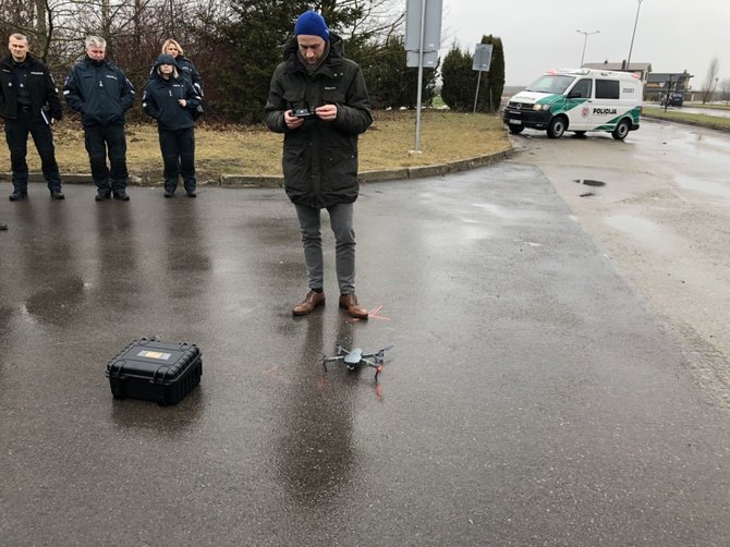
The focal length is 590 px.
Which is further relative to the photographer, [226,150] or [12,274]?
[226,150]

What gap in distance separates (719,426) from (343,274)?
8.72 ft

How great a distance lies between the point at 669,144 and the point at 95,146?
18.6m

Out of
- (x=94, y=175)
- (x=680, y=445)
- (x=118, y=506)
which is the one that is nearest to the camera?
(x=118, y=506)

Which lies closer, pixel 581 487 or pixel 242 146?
pixel 581 487

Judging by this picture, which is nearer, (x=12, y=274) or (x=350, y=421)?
(x=350, y=421)

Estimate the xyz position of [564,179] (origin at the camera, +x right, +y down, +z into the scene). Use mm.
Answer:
(3988, -1880, 11773)

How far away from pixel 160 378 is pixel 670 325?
3739 millimetres

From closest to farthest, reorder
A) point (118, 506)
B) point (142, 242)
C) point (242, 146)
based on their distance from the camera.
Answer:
point (118, 506) < point (142, 242) < point (242, 146)

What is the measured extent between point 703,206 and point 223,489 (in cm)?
924

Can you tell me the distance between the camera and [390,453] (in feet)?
9.48

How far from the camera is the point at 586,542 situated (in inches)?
92.8

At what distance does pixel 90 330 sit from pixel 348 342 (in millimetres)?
1833

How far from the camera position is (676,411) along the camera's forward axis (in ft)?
11.0

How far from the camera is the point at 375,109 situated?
29.3 meters

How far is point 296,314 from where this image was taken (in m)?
4.56

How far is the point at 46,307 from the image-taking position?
4586 millimetres

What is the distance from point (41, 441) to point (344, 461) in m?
1.49

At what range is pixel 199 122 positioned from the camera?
17.5 meters

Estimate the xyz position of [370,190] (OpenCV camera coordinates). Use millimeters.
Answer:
(100, -1390, 9844)

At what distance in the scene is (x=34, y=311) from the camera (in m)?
4.51

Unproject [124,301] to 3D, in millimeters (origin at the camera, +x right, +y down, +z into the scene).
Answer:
(-1946, 225, 4781)

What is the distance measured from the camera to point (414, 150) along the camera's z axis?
13.7 m
